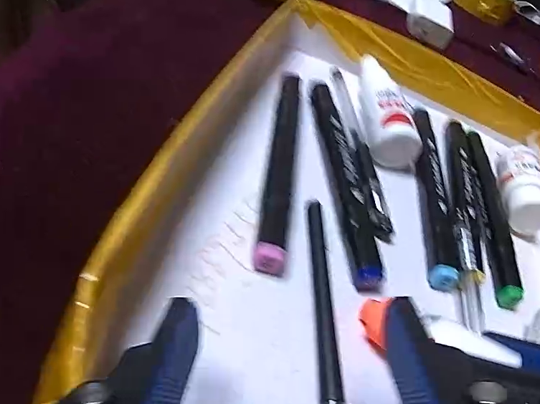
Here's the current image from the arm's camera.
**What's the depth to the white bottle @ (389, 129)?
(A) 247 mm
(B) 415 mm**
A

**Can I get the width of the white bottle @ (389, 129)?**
30 mm.

